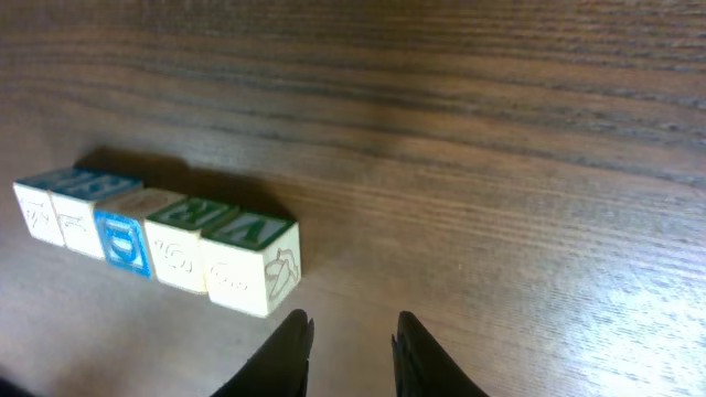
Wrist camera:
[INFO] far object point (461, 106) vs point (285, 202): Point (285, 202)
[INFO] distance from camera to point (146, 147): 179mm
[INFO] distance from camera to point (630, 182): 105mm
[INFO] which nearer point (340, 281) vs point (517, 128): Point (517, 128)
[INFO] point (461, 106) / point (285, 202) distance: 83mm
